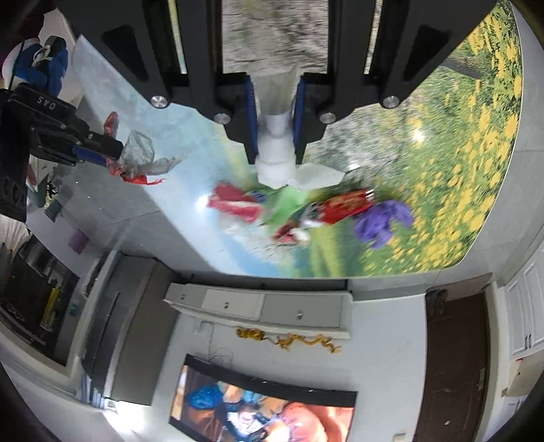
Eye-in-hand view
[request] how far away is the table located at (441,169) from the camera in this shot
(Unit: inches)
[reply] Roughly 7.3 inches
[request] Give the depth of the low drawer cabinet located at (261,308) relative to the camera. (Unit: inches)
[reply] Roughly 56.7 inches
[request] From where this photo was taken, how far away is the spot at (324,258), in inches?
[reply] Roughly 14.4 inches
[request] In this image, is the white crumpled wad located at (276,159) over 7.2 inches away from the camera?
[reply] No
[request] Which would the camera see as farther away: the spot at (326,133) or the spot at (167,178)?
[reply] The spot at (167,178)
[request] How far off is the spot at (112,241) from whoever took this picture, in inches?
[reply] Roughly 81.6 inches
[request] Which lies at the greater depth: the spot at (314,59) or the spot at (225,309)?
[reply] The spot at (225,309)
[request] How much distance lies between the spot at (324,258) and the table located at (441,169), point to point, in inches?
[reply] Roughly 9.8 inches
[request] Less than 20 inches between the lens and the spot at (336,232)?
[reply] Yes
